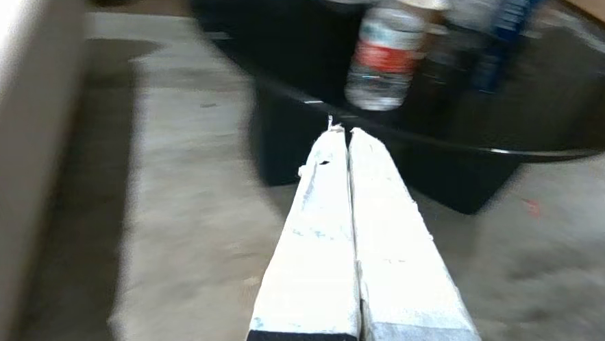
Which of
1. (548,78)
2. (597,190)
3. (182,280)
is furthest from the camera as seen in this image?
(597,190)

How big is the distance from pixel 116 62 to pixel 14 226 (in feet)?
2.907

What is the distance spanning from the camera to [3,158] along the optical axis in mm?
559

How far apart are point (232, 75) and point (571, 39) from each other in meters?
0.923

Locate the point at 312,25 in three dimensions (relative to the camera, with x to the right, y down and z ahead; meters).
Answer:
(0.018, -0.255, 0.785)

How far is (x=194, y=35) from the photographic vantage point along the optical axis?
155.2 centimetres

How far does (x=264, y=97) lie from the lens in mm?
870

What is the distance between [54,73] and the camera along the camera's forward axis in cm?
79.2

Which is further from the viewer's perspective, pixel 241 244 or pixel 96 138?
pixel 96 138

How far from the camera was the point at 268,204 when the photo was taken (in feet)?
3.386

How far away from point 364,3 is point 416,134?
434 millimetres

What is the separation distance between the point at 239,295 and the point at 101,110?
0.664 meters

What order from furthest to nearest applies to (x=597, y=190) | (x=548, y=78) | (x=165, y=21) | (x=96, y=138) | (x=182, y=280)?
(x=165, y=21) → (x=597, y=190) → (x=96, y=138) → (x=182, y=280) → (x=548, y=78)

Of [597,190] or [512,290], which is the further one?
[597,190]

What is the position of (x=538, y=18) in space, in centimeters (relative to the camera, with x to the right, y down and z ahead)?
(46.0, -29.7, 86.1)

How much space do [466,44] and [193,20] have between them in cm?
49.4

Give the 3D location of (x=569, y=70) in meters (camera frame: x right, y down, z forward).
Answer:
(0.490, -0.184, 0.811)

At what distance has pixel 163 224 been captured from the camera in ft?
3.083

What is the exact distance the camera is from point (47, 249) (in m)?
0.849

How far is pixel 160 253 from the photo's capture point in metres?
0.884

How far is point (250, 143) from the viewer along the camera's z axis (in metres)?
1.171

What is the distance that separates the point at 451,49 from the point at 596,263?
26.58 inches
